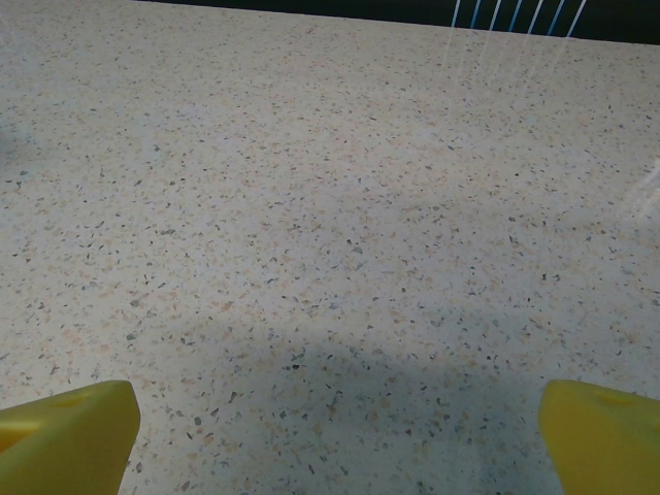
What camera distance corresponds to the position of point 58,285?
0.194m

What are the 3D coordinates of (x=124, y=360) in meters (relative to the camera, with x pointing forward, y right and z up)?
(0.171, -0.089, -0.047)

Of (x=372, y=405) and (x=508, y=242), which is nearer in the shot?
(x=372, y=405)

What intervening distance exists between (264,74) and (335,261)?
0.624ft

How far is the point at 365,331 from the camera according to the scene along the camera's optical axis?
18.2 centimetres

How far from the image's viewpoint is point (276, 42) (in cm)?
35.0

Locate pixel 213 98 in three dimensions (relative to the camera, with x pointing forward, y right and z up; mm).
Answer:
(295, -86, 112)

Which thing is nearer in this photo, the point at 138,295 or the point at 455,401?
the point at 455,401

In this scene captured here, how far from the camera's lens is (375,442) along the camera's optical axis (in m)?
0.153

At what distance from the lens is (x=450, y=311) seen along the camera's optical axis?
18.9 cm

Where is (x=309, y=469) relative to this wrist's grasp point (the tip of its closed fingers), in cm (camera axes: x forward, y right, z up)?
(5.4, -0.9, -4.6)

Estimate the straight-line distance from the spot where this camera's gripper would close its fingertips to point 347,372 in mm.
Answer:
79

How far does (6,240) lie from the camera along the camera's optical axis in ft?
0.690

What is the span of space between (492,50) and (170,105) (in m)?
0.274

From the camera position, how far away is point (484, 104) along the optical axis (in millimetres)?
297

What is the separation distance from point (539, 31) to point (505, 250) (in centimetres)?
29.6

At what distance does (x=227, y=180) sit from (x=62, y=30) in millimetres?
266

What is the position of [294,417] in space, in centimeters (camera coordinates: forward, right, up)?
(15.9, -1.5, -6.5)

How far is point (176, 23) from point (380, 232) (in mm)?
306

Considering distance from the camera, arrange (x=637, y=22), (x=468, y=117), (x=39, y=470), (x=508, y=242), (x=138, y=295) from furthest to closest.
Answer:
1. (x=637, y=22)
2. (x=468, y=117)
3. (x=508, y=242)
4. (x=138, y=295)
5. (x=39, y=470)

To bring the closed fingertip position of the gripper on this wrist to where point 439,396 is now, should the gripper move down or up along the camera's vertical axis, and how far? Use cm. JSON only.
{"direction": "down", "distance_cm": 2.5}

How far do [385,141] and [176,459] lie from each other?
212 mm

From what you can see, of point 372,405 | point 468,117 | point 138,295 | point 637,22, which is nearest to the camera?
point 372,405

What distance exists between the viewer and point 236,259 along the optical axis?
20.6 centimetres

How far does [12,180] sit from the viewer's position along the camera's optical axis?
238mm

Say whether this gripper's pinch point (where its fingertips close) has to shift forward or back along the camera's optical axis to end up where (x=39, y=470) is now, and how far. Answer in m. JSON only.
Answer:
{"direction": "back", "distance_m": 0.027}

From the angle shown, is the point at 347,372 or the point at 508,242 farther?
the point at 508,242
